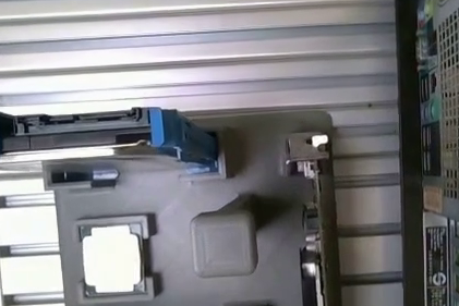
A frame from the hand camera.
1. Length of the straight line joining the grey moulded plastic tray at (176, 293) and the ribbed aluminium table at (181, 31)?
~20.5 cm
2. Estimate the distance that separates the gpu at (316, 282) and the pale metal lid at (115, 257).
~15.5 cm
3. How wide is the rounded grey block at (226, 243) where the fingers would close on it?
~2.9 cm
